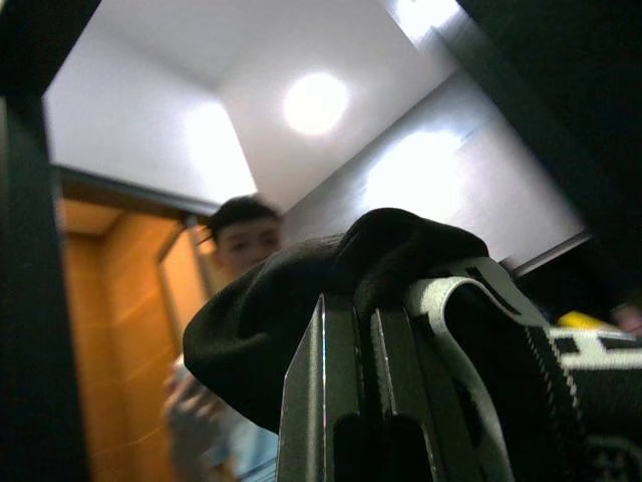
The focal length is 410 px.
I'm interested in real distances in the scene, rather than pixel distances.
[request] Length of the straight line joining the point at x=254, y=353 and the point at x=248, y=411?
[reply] 0.020 metres
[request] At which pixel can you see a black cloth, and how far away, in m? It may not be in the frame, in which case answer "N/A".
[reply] x=331, y=281, 0.109 metres
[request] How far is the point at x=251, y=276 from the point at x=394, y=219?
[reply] 0.055 metres
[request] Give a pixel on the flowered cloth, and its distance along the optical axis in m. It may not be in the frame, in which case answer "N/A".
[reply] N/A
